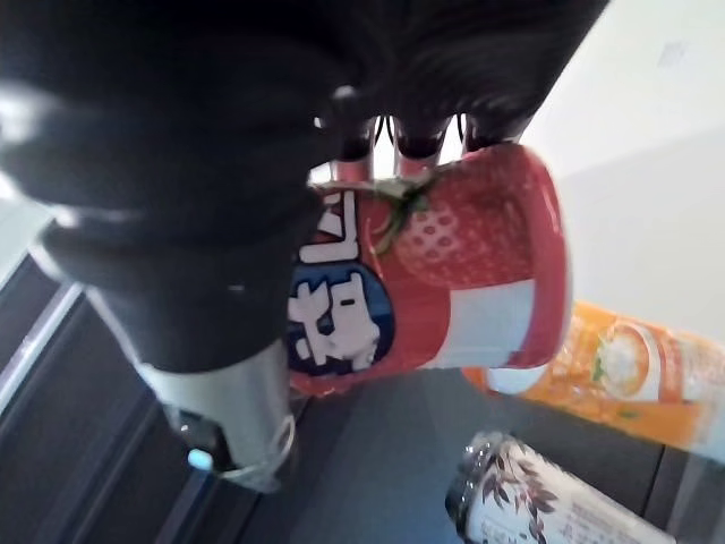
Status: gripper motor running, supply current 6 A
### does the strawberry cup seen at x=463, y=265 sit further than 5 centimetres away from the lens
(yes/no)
yes

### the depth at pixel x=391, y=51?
About 5.7 centimetres.

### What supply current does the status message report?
6 A

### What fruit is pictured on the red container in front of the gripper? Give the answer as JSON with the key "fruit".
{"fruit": "strawberry"}

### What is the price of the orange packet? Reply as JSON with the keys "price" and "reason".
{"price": null, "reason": "can't tell the price from the photo"}

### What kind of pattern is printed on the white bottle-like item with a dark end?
Dark leafy branches

